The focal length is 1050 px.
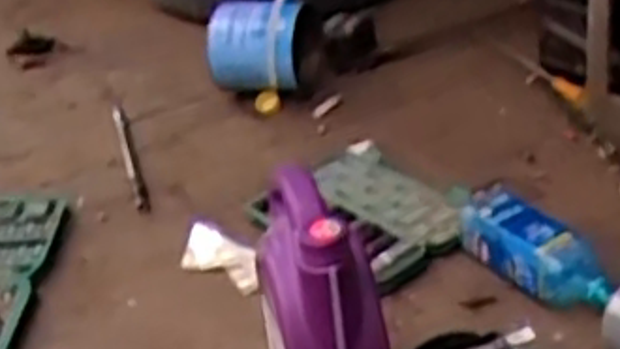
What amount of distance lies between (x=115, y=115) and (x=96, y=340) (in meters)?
0.46

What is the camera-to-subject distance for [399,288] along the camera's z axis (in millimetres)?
1256

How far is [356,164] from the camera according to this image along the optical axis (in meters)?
1.47

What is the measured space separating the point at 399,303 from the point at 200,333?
23.7 centimetres

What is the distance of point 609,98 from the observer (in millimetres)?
1320

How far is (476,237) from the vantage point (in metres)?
1.28

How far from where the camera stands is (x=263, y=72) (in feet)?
5.56

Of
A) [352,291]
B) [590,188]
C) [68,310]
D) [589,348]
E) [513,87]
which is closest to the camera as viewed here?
[352,291]

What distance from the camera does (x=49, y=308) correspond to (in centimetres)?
128.6

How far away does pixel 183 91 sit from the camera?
65.28 inches

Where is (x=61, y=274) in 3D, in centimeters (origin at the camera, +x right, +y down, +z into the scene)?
(-30.9, 12.5, 133.6)

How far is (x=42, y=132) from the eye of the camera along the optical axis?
1650 mm

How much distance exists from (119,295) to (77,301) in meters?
0.05

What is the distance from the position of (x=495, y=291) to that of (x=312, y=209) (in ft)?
1.27

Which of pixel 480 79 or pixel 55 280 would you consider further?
pixel 480 79

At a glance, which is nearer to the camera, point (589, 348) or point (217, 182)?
point (589, 348)

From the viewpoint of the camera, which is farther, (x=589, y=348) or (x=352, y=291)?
(x=589, y=348)

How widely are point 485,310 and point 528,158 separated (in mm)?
375

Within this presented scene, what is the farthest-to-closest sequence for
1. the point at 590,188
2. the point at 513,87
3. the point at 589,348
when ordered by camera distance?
1. the point at 513,87
2. the point at 590,188
3. the point at 589,348

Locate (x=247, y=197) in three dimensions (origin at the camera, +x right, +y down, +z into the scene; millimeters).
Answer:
(-87, 32, 1474)

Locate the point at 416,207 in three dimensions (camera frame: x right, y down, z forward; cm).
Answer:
(13.9, 4.3, 137.2)

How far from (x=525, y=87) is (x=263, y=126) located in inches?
16.76

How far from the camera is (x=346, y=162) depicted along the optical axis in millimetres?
1461
